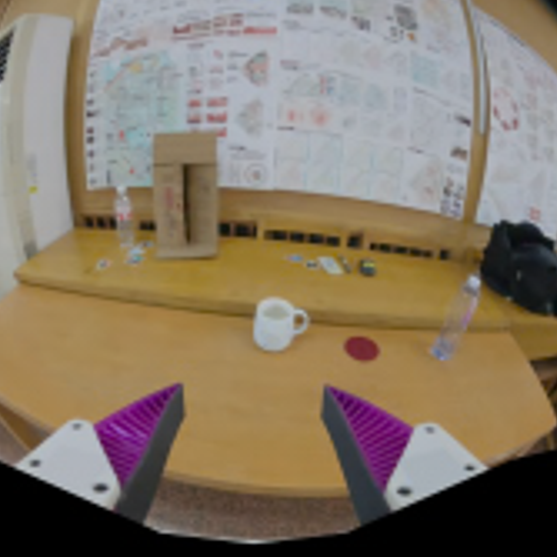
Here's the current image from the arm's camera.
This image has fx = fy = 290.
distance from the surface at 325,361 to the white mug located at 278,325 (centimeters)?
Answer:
14.5 centimeters
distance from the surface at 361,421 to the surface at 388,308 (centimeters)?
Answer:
71.2 centimeters
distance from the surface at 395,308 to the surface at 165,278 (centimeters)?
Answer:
66.4 centimeters
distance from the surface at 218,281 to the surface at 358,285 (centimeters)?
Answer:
41.8 centimeters
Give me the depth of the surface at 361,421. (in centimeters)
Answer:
11.5 centimeters
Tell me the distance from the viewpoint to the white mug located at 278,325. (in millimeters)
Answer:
608 millimeters
